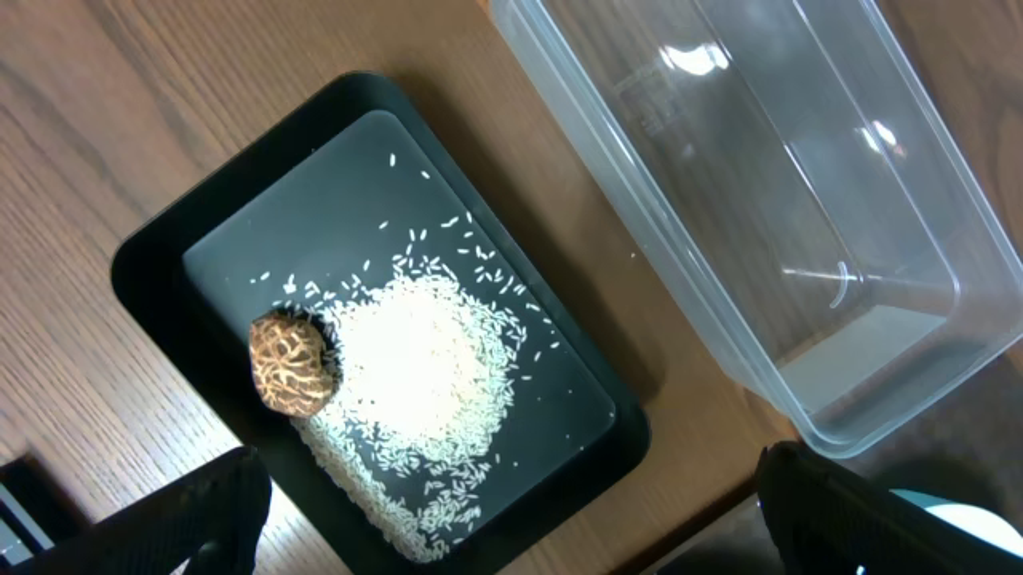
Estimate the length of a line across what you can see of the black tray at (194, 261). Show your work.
Real span ≈ 28.5 cm
Opposite edges: (233, 160), (529, 545)
Span in the image = √((529 − 233)² + (545 − 160)²) = 486 px
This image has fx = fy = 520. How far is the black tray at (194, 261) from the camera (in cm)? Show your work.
Distance = focal length × real span ÷ span in the image = 520 × 28.5 ÷ 486 = 30.5 cm
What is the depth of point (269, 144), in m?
0.290
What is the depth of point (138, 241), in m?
0.289
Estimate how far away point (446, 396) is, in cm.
32.7
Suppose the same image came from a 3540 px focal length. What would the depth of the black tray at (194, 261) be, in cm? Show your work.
Distance = focal length × real span ÷ span in the image = 3540 × 28.5 ÷ 486 = 207.6 cm
